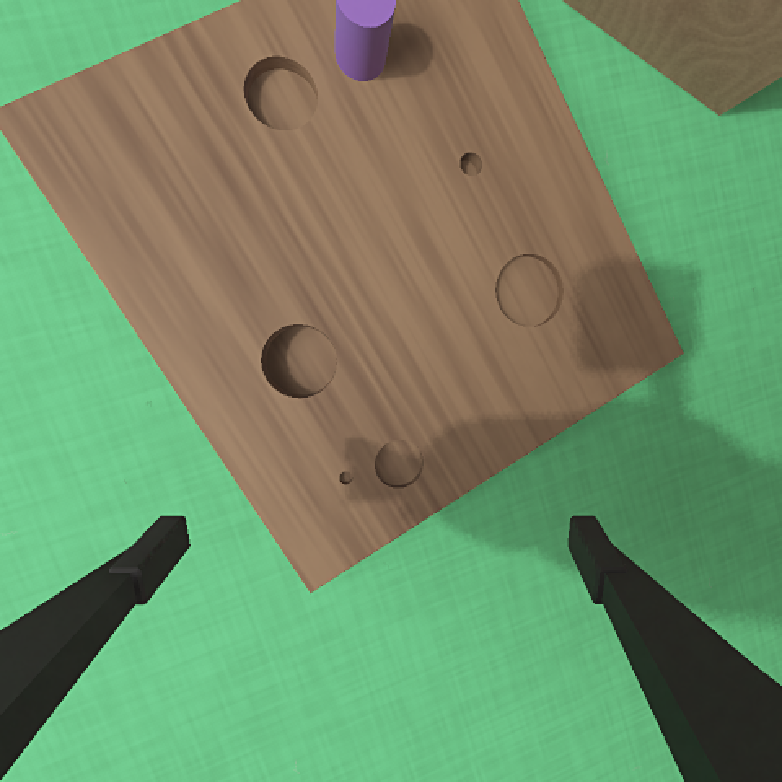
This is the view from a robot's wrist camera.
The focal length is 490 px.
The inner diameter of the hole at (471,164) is 0.9 cm.
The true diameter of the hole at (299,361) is 2.6 cm.
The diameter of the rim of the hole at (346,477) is 0.5 cm.
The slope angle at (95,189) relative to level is 0°.
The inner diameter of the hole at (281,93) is 2.4 cm.
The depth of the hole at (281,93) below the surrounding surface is 0.8 cm.
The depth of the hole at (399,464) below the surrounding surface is 0.4 cm.
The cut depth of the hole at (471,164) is 0.8 cm.
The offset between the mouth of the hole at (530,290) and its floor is 0.5 cm.
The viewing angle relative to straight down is 8°.
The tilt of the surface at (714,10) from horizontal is 90°.
